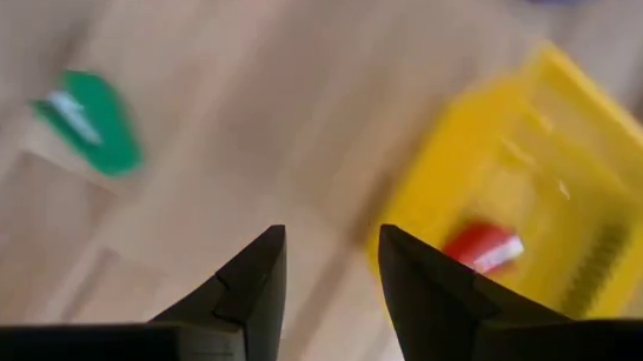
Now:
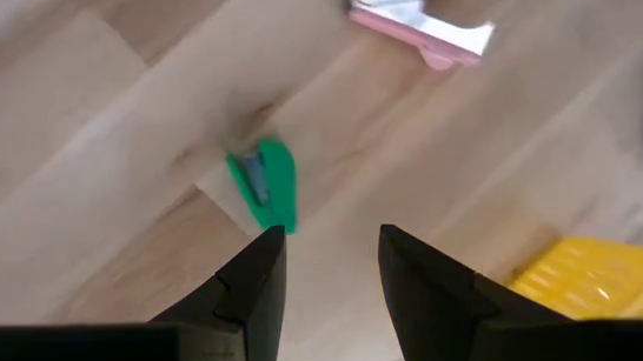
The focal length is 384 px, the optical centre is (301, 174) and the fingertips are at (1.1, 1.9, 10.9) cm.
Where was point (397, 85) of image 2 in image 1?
out of view
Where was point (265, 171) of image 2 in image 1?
[84, 109]
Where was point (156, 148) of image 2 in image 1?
out of view
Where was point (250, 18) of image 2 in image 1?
out of view
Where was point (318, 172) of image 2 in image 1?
[153, 100]
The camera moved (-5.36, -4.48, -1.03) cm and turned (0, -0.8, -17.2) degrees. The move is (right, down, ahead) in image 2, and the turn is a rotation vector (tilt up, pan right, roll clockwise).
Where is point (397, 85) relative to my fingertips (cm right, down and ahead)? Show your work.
In image 1: out of view, so can't triangulate
Depth ≈ 16.6 cm
Right of the camera = (x − centre x) × depth / focal length = (397 − 301) × 16.6 / 384 = 4.2 cm
Down from the camera = (y − centre y) × depth / focal length = (85 − 174) × 16.6 / 384 = -3.8 cm
From the fingertips = (right, down, depth) − fingertips = (4.2, -3.8, 16.6) − (1.1, 1.9, 10.9) = (3.1, -5.7, 5.7) cm
Would the fingertips close on that exact spot? no
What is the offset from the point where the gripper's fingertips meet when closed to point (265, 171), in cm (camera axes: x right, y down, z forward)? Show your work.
In image 1: (84, 109)
Lens distortion: small
Without the rotation = (84, 109) rotated by (0, 0.8, 17.2) degrees = (120, 49)
Shift in x = 120 − 265 = -145 px
Pixels from centre = 120 − 301 = -181 px
Depth = (focal length × move right − pixels from centre × move ahead) / shift = (384 × (-5.36) − (-181) × (-1.03)) / (-145) = (-2058.24 − 186.43) / (-145) = -2244.67 / (-145) = 15.5 cm
Right of the camera = (x − centre x) × depth / focal length = (265 − 301) × 15.5 / 384 = -1.5 cm
Down from the camera = (y − centre y) × depth / focal length = (171 − 174) × 15.5 / 384 = -0.1 cm
From the fingertips = (right, down, depth) − fingertips = (-1.5, -0.1, 15.5) − (1.1, 1.9, 10.9) = (-2.6, -2.0, 4.6) cm
Would the fingertips close on that exact spot? no
